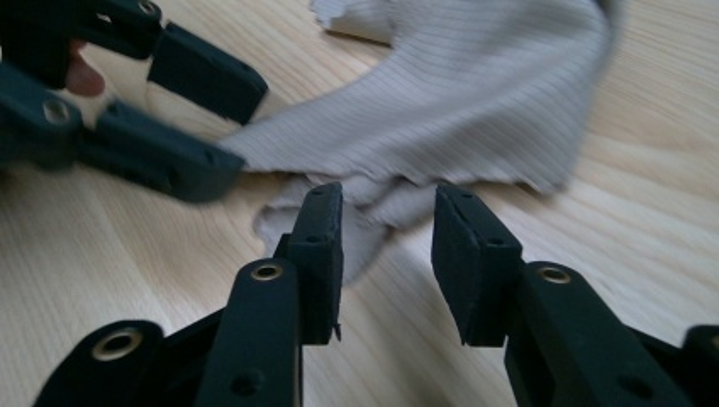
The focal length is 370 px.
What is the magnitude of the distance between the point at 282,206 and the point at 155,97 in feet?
0.328

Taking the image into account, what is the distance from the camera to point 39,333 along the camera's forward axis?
12.4cm

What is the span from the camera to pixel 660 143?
0.131 meters

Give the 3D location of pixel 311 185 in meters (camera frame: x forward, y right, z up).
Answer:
(0.125, -0.016, 0.006)

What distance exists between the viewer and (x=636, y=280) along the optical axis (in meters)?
0.109

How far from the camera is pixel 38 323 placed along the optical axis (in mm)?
126

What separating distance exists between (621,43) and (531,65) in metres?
0.060

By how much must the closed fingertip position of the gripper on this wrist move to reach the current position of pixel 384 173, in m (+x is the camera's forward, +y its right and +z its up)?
(0.001, -0.001, 0.016)

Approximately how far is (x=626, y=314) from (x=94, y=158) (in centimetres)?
15.4

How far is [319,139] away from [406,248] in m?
0.048

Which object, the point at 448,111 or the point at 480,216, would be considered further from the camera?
the point at 448,111

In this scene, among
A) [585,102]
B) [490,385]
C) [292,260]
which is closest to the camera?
[292,260]

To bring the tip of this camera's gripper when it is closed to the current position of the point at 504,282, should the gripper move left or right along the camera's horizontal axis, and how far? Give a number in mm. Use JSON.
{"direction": "right", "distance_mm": 18}

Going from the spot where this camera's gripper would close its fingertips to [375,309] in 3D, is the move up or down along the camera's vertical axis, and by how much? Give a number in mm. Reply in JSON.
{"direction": "down", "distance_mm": 26}

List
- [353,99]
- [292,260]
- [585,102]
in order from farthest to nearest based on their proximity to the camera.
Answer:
[353,99] → [585,102] → [292,260]

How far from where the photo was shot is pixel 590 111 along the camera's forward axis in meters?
0.142

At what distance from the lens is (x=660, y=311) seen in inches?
4.11

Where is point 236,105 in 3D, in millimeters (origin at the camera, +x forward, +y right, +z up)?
(148, -49, 39)

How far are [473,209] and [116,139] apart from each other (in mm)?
94

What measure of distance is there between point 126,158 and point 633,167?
16.3 centimetres

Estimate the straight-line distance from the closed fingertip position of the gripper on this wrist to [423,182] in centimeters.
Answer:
1.8

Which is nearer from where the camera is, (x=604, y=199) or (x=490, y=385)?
(x=490, y=385)

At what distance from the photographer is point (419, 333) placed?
0.359 feet

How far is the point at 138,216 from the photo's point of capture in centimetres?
14.4

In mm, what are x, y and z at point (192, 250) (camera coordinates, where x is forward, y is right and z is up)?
(133, -60, -17)

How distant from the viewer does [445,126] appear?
122 mm
